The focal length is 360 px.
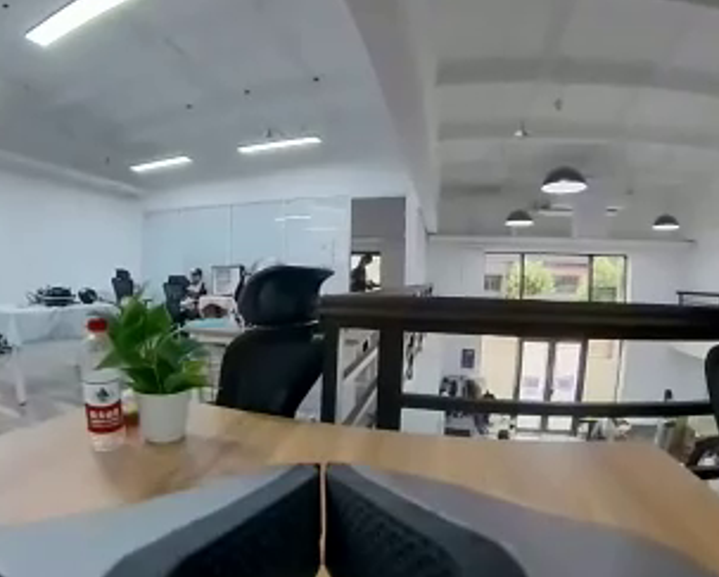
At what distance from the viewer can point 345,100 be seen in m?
4.811

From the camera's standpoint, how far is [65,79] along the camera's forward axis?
3.348m

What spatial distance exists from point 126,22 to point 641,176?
26.692ft

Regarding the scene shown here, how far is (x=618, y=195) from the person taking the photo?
5.911m

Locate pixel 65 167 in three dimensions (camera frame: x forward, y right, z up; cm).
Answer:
(443.1, -459.4, 195.1)

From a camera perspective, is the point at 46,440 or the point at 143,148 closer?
the point at 46,440

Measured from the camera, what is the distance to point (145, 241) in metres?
5.771

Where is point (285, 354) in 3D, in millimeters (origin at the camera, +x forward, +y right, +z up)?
(928, -194, -177)

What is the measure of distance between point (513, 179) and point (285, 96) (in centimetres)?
426.9

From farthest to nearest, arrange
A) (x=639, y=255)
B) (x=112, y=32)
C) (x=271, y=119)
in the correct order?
(x=639, y=255), (x=271, y=119), (x=112, y=32)

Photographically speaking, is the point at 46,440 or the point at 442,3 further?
the point at 442,3

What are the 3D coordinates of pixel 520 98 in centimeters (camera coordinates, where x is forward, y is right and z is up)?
(434.2, 219.2, 251.9)

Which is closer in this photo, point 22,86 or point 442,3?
point 442,3

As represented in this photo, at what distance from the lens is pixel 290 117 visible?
17.248ft

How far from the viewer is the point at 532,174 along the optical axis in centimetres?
632.9

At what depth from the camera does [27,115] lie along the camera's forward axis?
3747mm

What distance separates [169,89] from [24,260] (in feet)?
10.910

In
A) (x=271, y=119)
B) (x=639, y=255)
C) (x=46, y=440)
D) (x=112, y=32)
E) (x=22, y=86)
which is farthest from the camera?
(x=639, y=255)

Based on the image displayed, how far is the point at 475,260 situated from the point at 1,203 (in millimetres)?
8064

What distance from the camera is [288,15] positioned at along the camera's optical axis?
9.820ft

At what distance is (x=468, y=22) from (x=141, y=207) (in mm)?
5982

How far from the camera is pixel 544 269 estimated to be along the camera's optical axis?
670.4 cm

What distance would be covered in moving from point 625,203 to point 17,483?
805.6cm
